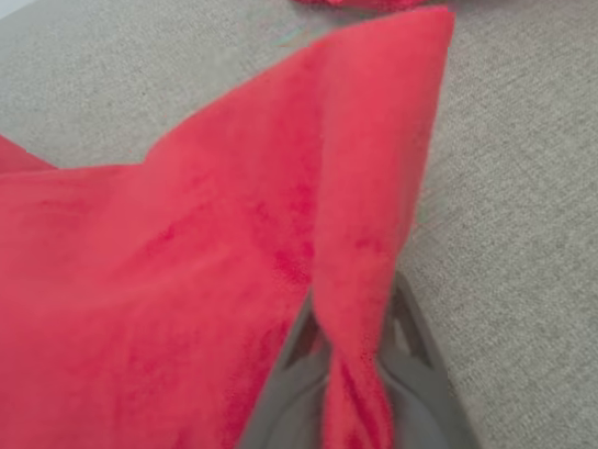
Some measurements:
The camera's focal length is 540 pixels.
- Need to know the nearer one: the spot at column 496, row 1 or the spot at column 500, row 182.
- The spot at column 500, row 182
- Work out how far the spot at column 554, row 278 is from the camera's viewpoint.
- Roughly 0.136 m
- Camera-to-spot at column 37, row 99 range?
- Roughly 0.268 m
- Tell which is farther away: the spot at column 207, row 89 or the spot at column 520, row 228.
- The spot at column 207, row 89
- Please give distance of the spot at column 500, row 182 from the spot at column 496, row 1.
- Roughly 0.092 m
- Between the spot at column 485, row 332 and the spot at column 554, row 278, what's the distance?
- Roughly 0.025 m
